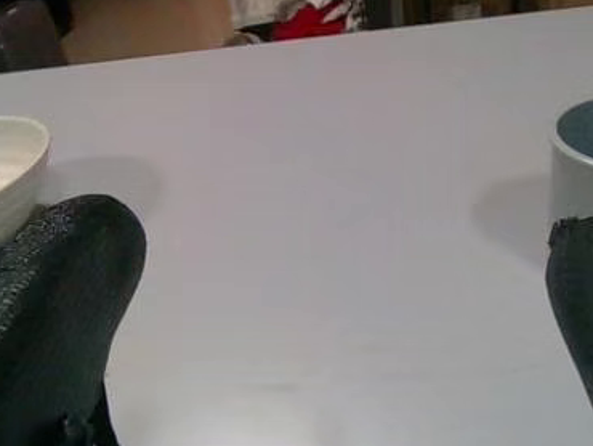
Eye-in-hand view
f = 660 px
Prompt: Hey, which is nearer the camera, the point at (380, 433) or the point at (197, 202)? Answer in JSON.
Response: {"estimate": "point at (380, 433)"}

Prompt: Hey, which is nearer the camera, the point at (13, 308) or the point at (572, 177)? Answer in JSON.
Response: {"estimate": "point at (13, 308)"}

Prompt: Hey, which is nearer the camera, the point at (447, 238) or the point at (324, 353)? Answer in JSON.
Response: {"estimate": "point at (324, 353)"}

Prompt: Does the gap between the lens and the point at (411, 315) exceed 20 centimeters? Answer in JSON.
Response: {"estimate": true}

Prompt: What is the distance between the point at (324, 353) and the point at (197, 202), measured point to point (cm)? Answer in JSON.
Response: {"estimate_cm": 16.9}

